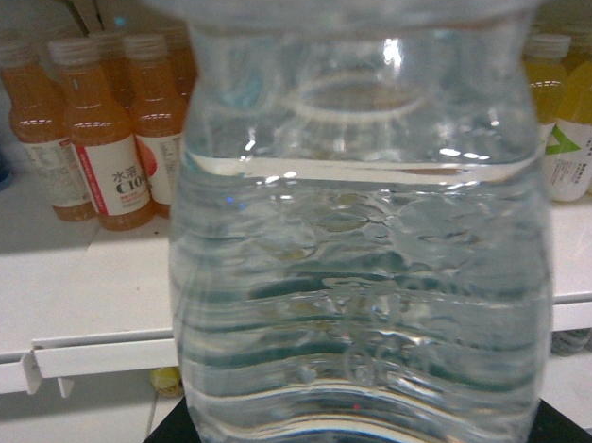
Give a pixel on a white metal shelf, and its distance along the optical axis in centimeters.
(88, 276), 37cm
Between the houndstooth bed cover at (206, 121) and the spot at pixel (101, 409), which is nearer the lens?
not in this picture
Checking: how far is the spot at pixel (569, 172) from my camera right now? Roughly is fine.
about 43cm
